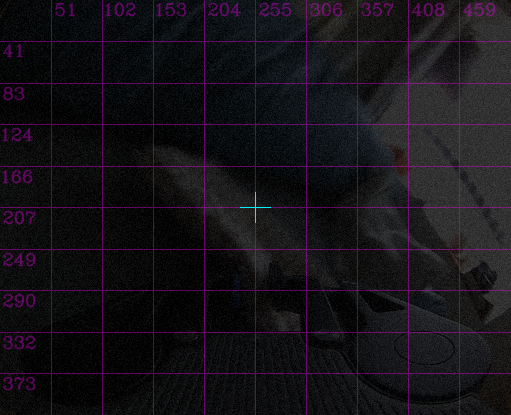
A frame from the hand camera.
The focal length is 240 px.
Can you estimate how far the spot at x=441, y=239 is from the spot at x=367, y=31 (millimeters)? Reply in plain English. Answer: My estimate is 1221 mm.
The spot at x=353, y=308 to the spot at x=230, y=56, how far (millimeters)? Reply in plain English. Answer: Around 222 mm, point to point.
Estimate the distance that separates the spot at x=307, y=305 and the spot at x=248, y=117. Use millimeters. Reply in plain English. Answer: It comes to 201 mm.
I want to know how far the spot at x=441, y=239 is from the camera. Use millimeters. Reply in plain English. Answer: About 1034 mm.
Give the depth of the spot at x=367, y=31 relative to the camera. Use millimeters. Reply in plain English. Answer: I'd estimate 930 mm.
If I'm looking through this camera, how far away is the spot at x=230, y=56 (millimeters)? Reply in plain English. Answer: Approximately 191 mm.
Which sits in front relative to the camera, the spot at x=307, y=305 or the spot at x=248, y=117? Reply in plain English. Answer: The spot at x=307, y=305 is nearer.
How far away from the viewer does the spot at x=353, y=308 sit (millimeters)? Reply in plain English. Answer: Somewhere near 77 mm.
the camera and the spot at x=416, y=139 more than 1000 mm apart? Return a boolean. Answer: true
